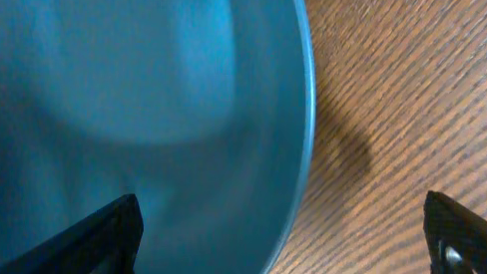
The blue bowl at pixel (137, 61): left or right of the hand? Left
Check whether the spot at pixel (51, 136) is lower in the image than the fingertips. No
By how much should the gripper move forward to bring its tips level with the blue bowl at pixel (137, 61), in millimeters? Around 67 mm
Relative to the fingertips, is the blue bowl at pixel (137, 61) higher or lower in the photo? Higher
